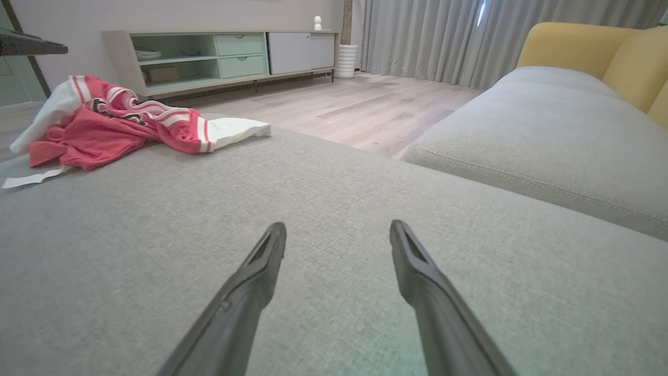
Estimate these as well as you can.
1. Distance of the spot at pixel <391, 297> from the lens in m? Answer in JSON.
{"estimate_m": 0.150}
2. Can you tell how far the spot at pixel <201, 138> is from the camera in m? Answer in JSON.
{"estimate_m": 0.320}
3. Would you say the spot at pixel <85, 194> is behind the spot at pixel <304, 78>, depth-wise, from the camera's view? Answer in JSON.
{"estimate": false}
4. Tell me how far into the scene the spot at pixel <179, 208> sits, measured from the camera. Report lengths in m. Answer in JSON.
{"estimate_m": 0.221}
